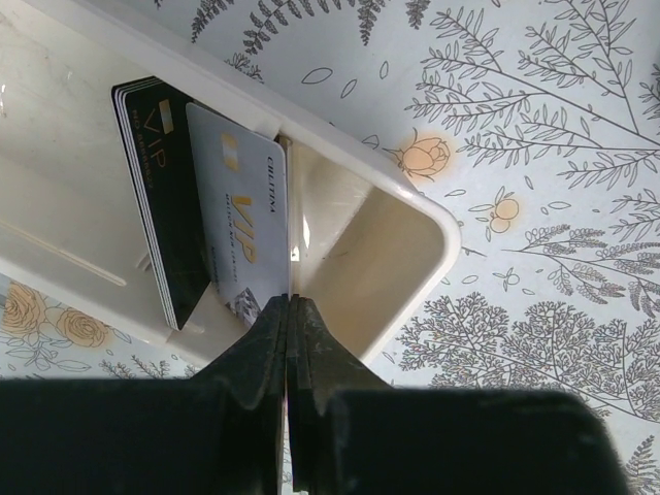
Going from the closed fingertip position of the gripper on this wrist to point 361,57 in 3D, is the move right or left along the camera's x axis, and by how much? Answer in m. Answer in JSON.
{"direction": "right", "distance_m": 0.025}

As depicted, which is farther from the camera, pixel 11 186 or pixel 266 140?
pixel 11 186

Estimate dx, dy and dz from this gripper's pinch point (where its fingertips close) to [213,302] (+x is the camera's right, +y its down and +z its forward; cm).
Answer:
(-3.2, 0.1, 1.9)

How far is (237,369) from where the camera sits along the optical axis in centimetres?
8.2

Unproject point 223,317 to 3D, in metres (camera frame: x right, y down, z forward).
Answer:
(-0.041, 0.027, 0.166)

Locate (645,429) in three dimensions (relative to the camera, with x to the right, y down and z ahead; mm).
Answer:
(175, 102, 258)

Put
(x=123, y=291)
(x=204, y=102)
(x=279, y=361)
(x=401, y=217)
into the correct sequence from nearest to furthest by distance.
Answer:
(x=279, y=361), (x=204, y=102), (x=123, y=291), (x=401, y=217)

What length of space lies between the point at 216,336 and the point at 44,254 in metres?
0.069

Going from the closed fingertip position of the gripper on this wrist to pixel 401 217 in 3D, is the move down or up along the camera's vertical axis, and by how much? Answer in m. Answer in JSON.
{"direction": "up", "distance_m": 0.033}

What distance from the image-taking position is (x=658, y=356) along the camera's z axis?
235mm

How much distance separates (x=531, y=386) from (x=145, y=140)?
0.228 metres

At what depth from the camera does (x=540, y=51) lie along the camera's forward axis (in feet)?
0.563

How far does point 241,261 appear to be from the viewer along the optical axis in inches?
5.83

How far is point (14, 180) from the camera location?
6.82 inches

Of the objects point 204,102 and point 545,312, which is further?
point 545,312

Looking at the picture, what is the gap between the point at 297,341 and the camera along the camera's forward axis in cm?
10.0

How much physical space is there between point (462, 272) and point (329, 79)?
107 millimetres

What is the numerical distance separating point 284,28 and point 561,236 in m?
0.149

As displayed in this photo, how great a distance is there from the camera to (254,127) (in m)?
0.118

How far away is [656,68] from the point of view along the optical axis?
175 mm

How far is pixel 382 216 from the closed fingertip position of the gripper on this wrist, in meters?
0.069

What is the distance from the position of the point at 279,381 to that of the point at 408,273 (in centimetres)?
8.9

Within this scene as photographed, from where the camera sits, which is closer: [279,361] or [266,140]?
[279,361]

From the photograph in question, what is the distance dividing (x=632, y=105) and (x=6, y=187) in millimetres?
250

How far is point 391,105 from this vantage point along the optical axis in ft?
0.592

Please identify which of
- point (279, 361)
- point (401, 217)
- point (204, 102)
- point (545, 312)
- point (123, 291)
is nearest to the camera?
point (279, 361)

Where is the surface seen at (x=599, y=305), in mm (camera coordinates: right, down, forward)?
(129, 28, 222)
